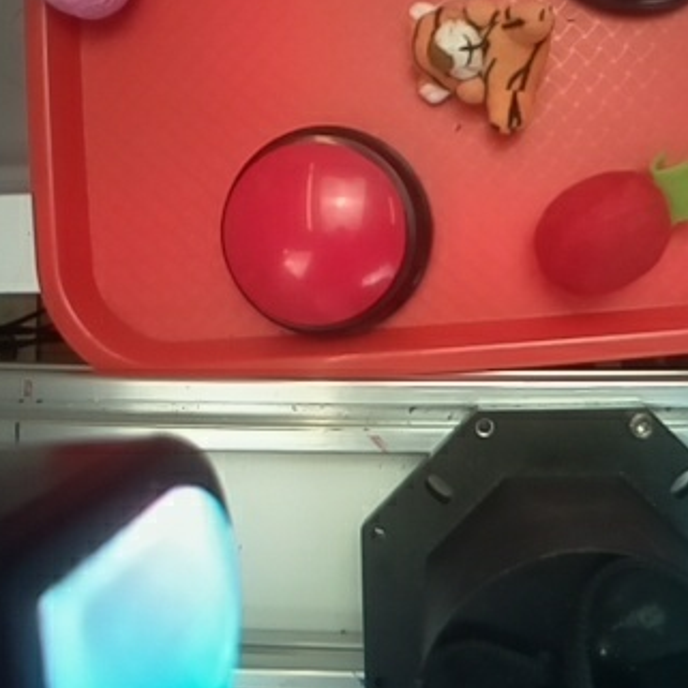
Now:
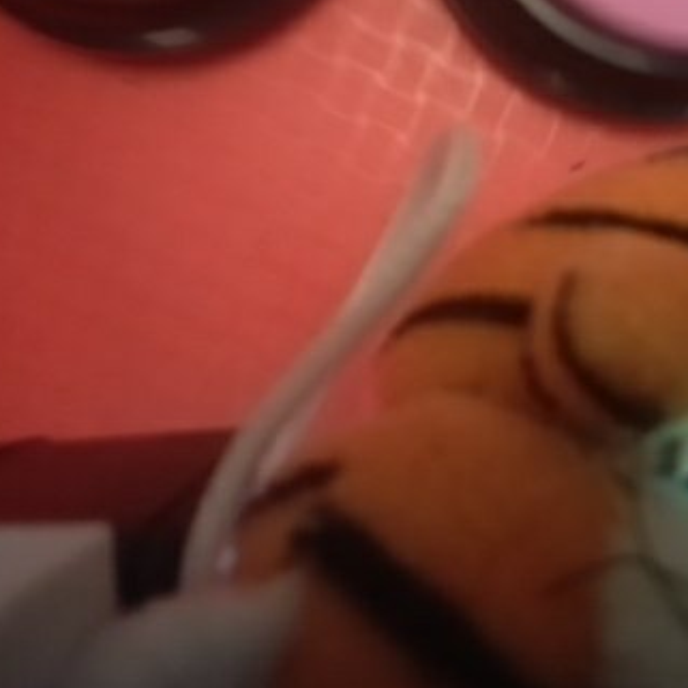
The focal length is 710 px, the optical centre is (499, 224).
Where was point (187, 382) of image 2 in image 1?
[372, 66]
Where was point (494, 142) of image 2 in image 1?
[534, 4]
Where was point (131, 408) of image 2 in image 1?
[344, 70]
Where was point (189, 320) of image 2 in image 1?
[382, 40]
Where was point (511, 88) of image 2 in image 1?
out of view
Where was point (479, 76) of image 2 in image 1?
out of view
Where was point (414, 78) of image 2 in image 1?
out of view
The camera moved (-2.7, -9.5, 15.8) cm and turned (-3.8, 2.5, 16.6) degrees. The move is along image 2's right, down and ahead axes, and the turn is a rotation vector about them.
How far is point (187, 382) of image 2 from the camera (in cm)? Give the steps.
Match in image 1: (372, 66)
Lens distortion: small
With the camera's turn undone = (372, 66) rotated by (3.8, -2.5, -16.6) degrees = (290, 63)
Parallax in y = 63 - 382 = -319 px
Pixels from centre = 63 - 224 = -161 px
Depth = (focal length · move down - pixels from centre · move ahead) / parallax = (710 · (-9.5) - (-161) · 15.8) / (-319) = (-6745 - (-2543.8)) / (-319) = -4201.2 / (-319) = 13.2 cm
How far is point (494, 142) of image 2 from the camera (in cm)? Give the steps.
Match in image 1: (534, 4)
Lens distortion: small
With the camera's turn undone = (534, 4) rotated by (3.8, -2.5, -16.6) degrees = (431, -45)
Parallax in y = -45 - 142 = -187 px
Pixels from centre = -45 - 224 = -269 px
Depth = (focal length · move down - pixels from centre · move ahead) / parallax = (710 · (-9.5) - (-269) · 15.8) / (-187) = (-6745 - (-4250.2)) / (-187) = -2494.8 / (-187) = 13.3 cm
